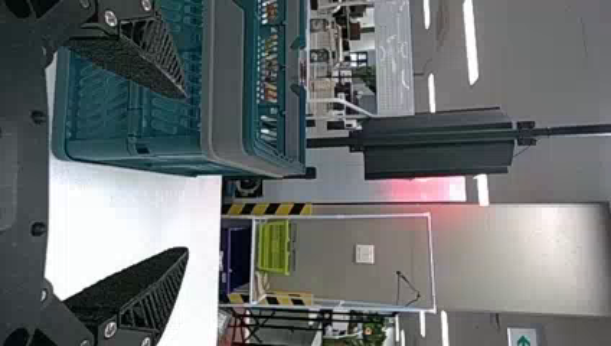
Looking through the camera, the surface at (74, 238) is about 1.3 ft away.
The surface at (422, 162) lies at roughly 5.1 ft from the camera.
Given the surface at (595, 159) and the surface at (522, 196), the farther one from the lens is the surface at (522, 196).
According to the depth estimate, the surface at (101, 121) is 1.2 ft from the camera.
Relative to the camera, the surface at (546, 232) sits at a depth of 6.6 ft.
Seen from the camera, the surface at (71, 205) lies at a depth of 1.3 ft.
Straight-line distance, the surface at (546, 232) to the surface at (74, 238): 8.1 ft.
